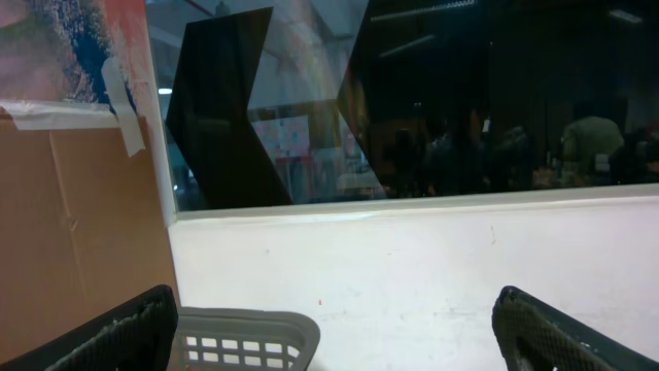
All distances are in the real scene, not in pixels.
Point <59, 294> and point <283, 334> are 366mm apart.
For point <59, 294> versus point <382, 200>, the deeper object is point <382, 200>.
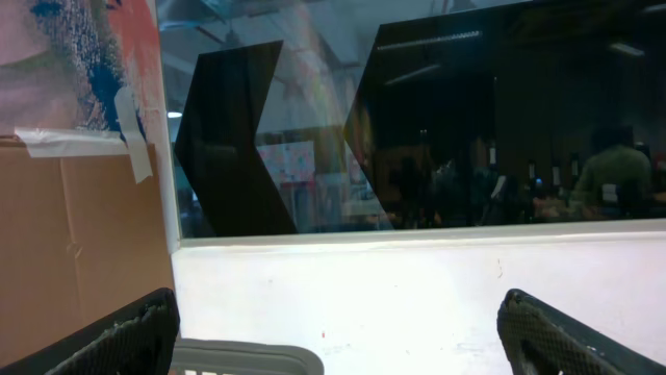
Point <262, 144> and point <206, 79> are 196mm apart.
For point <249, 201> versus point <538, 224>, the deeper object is point <249, 201>.
